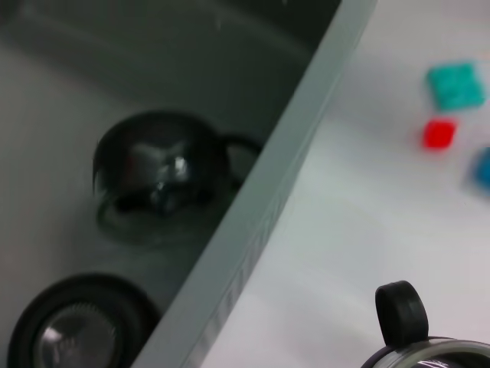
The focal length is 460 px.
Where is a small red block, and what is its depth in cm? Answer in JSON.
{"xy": [439, 130], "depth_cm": 31.4}
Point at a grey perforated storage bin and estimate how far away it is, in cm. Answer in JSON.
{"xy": [254, 67], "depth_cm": 34.4}
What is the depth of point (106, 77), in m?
0.337
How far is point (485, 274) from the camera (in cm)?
28.9
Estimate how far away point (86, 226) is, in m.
0.295
